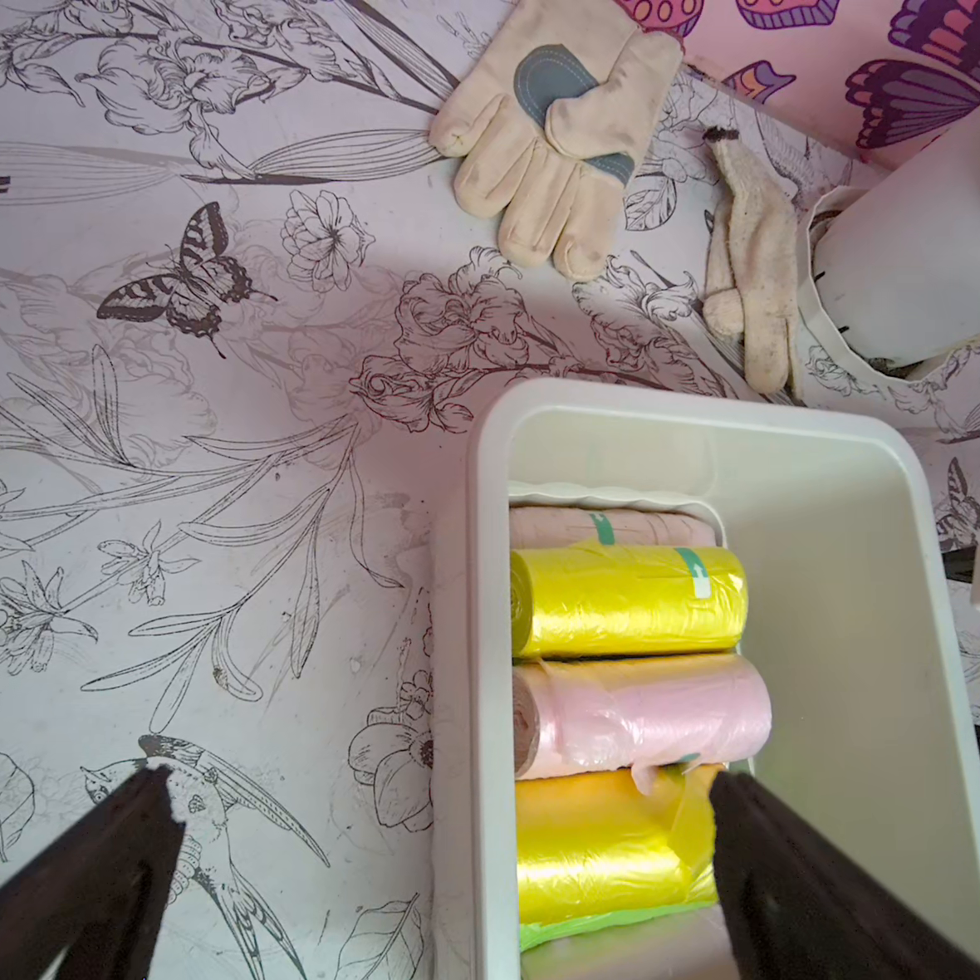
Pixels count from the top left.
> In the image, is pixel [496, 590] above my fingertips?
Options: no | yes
yes
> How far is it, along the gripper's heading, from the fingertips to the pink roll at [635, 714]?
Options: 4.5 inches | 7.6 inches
4.5 inches
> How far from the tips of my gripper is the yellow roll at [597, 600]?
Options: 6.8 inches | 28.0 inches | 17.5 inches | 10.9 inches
6.8 inches
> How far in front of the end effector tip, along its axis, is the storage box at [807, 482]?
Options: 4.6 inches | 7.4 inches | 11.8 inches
7.4 inches
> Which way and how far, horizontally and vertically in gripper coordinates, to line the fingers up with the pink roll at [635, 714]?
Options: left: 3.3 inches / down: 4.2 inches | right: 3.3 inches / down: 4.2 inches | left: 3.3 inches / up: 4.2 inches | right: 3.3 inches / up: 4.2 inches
right: 3.3 inches / down: 4.2 inches
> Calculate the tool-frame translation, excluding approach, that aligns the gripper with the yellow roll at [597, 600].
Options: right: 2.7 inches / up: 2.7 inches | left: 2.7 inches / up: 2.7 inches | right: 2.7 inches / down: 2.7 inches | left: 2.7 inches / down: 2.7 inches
right: 2.7 inches / down: 2.7 inches
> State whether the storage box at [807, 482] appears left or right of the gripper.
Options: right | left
right
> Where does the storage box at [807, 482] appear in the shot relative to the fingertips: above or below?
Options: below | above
above
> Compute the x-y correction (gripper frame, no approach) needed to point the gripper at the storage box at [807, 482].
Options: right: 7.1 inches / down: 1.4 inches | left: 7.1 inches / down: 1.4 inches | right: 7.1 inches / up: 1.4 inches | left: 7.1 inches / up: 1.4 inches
right: 7.1 inches / down: 1.4 inches
